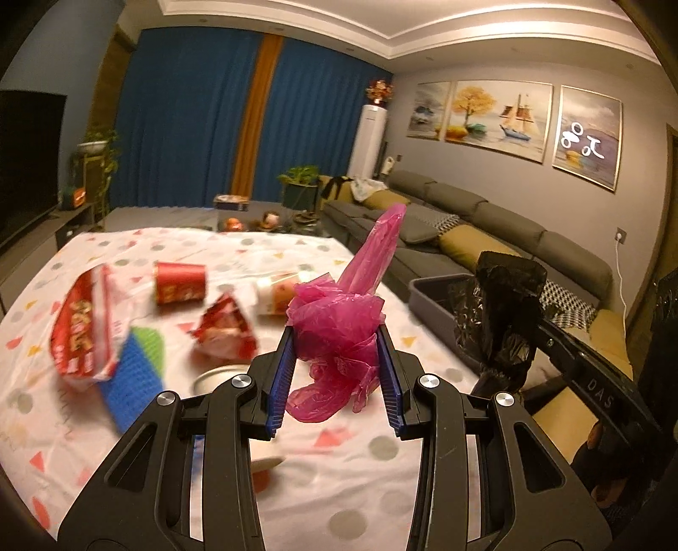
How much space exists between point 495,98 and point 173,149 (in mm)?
3497

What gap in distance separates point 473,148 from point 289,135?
216.8 cm

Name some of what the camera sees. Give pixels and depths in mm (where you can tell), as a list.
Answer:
- crumpled pink plastic bag (339,330): 104 mm
- paper cup (278,292): 348 mm
- red cup (180,282): 317 mm
- red-and-white packet (83,326)
- patterned tablecloth (339,488): 164 mm
- red snack wrapper (225,335): 240 mm

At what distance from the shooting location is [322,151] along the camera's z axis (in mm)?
3186

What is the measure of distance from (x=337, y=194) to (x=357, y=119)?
1320 mm

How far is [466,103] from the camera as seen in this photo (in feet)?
6.665

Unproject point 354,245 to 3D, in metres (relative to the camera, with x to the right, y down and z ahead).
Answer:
(0.147, -0.196, 2.165)

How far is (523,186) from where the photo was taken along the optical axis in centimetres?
164.5

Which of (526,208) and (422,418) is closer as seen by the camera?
(422,418)

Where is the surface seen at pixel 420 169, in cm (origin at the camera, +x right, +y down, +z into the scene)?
(98.6, -116.4, 276.8)

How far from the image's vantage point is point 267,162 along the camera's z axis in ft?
9.702

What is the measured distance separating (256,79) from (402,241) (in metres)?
2.599

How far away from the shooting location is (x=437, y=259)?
1.719 metres

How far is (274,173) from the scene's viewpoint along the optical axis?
306.0 cm

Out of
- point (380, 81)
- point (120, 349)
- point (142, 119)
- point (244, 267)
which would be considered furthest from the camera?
point (380, 81)

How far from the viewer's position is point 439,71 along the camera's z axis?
226.8 centimetres

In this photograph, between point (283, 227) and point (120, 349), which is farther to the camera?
point (283, 227)

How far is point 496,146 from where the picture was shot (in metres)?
1.825
